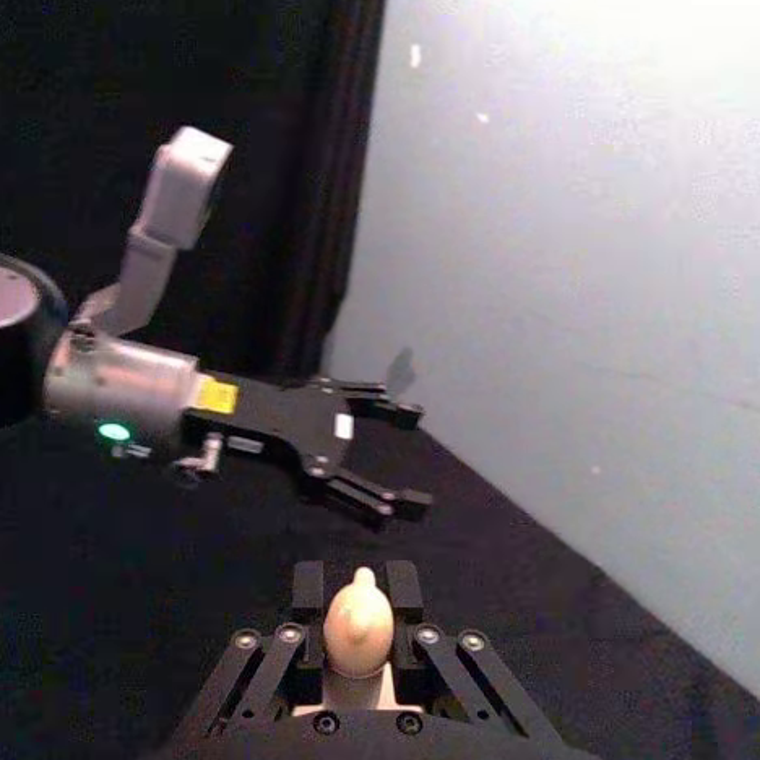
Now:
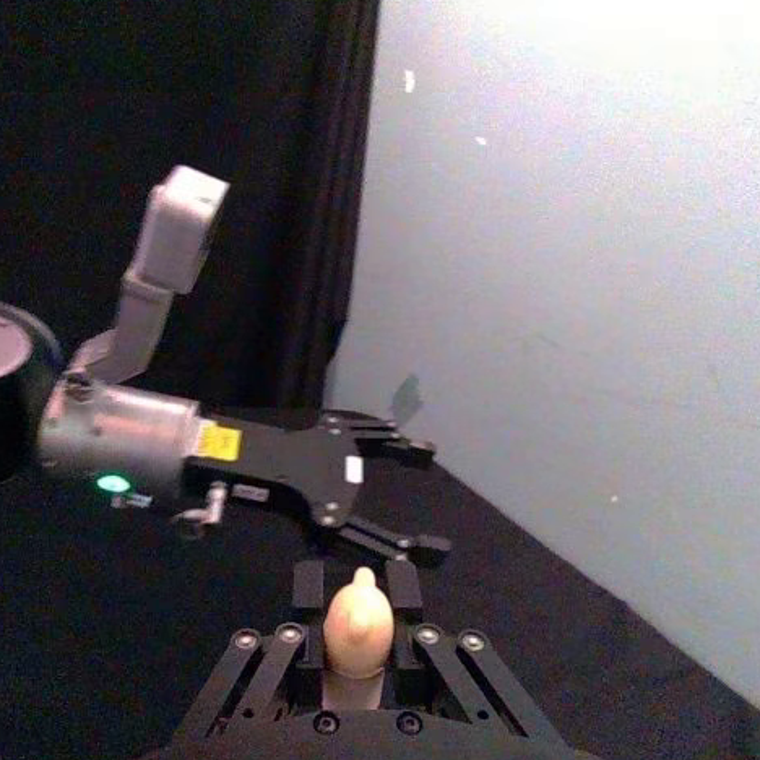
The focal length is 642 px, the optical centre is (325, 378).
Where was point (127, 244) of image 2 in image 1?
[131, 212]
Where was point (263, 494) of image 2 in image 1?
[258, 446]
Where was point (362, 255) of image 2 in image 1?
[363, 229]
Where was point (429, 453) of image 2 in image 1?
[416, 415]
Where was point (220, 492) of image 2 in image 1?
[215, 443]
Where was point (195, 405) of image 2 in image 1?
[194, 360]
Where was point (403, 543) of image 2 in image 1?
[387, 496]
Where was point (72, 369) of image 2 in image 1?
[78, 320]
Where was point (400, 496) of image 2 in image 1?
[390, 463]
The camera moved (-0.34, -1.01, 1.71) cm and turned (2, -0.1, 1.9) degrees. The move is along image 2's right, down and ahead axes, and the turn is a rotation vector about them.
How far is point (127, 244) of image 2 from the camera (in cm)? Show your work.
Same point in image 1: (131, 212)
Lens distortion: small
Without the rotation = (131, 212) rotated by (-2, 0.1, -1.9) degrees = (129, 242)
Shift in x = 129 - 127 = 2 px, too small to triangulate
Estimated depth ≈ 90.0 cm
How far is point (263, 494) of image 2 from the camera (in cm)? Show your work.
Same point in image 1: (258, 446)
Lens distortion: small
Without the rotation = (258, 446) rotated by (-2, 0.1, -1.9) degrees = (262, 471)
Shift in y = 471 - 494 = -23 px
Pixels from centre = 471 - 378 = 93 px
Depth = (focal length × move down - pixels from centre × move ahead) / shift = (642 × (-1.01) - 93 × 1.71) / (-23) = (-648.42 - 159.03) / (-23) = -807.45 / (-23) = 35.1 cm
